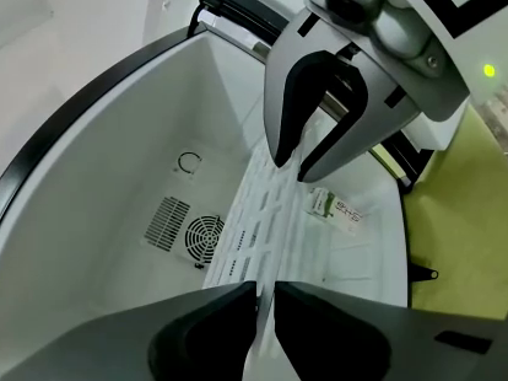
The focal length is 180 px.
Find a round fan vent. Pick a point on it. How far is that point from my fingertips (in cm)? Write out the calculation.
Where the fingertips would meet: pixel (277, 276), depth ≈ 11.0 cm
Round fan vent: pixel (203, 234), depth ≈ 30.4 cm
Forward = object depth − fingertip depth = 30.4 − 11.0 = 19.4 cm
Right of the fingertips ≈ -11.5 cm
Down from the fingertips ≈ 2.0 cm
Total distance = √(forward² + right² + down²) = √(19.4² + (-11.5)² + 2.0²) = 22.6 cm
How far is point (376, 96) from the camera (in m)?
0.089
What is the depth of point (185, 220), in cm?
30.1
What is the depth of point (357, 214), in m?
0.354
